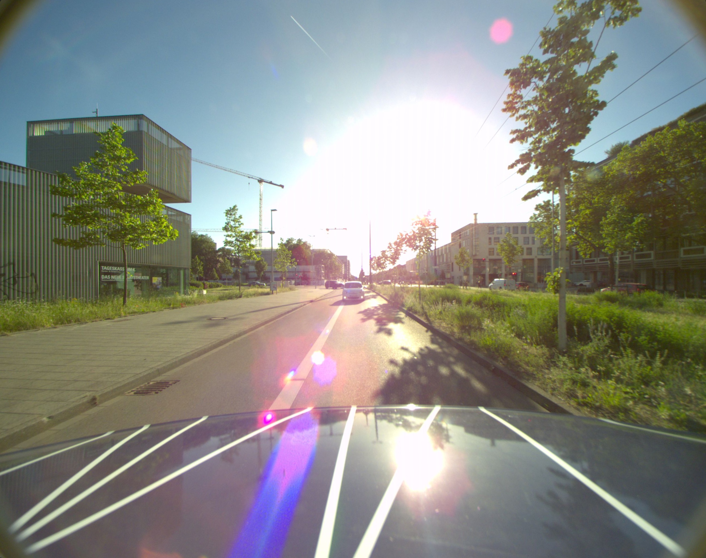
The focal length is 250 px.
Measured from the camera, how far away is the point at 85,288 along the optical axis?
1432cm

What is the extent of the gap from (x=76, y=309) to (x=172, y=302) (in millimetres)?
5646

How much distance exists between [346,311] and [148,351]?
8.90 meters

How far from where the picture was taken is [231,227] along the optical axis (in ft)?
69.8

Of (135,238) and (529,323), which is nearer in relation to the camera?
(529,323)

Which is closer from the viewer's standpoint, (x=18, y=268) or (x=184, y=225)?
(x=18, y=268)

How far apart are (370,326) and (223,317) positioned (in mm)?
6430

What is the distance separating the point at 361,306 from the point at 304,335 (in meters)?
7.78

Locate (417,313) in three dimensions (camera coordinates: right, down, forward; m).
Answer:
(2.58, 1.31, 10.16)

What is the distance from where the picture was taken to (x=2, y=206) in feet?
36.7

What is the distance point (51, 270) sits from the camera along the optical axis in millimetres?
12893

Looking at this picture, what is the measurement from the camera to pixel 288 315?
40.6 feet

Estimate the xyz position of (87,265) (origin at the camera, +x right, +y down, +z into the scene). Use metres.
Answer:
(-15.59, -0.95, 14.50)

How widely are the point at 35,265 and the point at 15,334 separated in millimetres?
8943

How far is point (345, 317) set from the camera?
1125 centimetres

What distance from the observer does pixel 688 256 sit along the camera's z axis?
28.8 m

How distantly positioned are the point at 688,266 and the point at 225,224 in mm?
50288

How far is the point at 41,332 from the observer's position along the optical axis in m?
7.09

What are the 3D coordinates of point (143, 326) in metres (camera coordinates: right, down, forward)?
(-7.13, 1.51, 8.41)

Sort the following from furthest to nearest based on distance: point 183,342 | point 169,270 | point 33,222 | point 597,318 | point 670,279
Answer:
point 670,279 → point 169,270 → point 33,222 → point 183,342 → point 597,318

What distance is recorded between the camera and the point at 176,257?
20858mm

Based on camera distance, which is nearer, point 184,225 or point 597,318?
point 597,318

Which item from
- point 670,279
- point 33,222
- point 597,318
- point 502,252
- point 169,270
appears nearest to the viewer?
point 597,318
